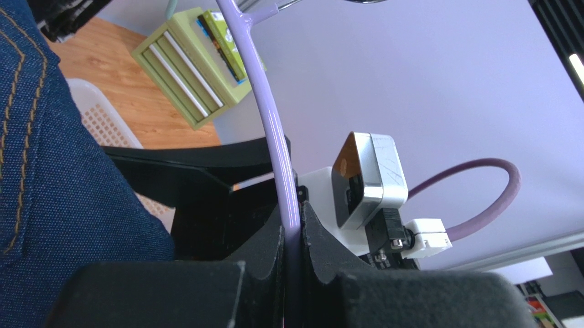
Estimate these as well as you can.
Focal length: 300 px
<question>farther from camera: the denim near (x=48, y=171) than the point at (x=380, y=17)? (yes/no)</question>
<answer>no</answer>
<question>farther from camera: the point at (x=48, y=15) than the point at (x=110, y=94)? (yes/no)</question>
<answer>no</answer>
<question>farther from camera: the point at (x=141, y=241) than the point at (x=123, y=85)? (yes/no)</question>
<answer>no</answer>
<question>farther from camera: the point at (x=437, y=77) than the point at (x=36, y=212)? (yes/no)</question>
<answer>yes</answer>
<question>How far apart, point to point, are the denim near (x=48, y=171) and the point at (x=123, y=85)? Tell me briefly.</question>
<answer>Measured point to point, the denim near (x=48, y=171) and the point at (x=123, y=85) are 75.6 cm apart.</answer>
